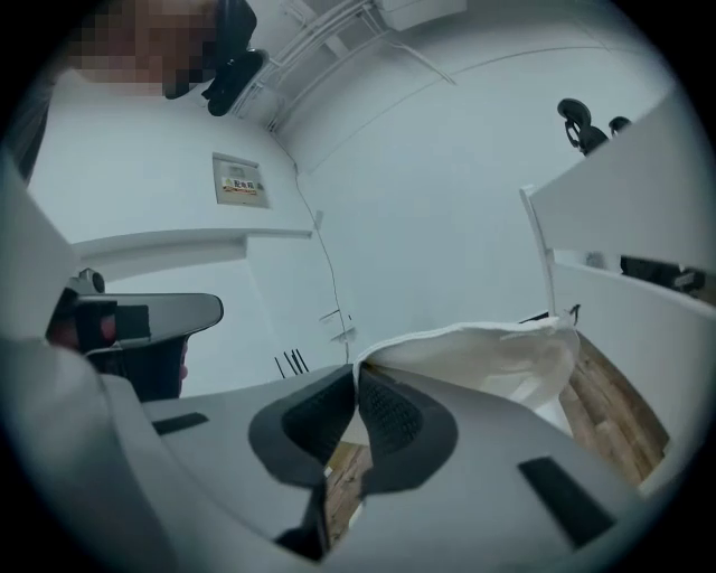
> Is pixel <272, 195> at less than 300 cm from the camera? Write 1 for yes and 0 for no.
1
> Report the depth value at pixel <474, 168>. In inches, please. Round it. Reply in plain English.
The camera sees pixel <474, 168> at a depth of 34 in.
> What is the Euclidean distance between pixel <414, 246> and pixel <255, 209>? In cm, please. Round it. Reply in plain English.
The estimated distance from pixel <255, 209> to pixel <414, 246> is 118 cm.
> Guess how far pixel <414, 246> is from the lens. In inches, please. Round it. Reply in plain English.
Pixel <414, 246> appears at a camera distance of 47 in.
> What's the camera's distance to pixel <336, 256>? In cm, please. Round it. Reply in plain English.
From the viewpoint of this photo, pixel <336, 256> is 154 cm away.
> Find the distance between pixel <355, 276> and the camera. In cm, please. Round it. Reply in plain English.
Measured from the camera, pixel <355, 276> is 149 cm away.
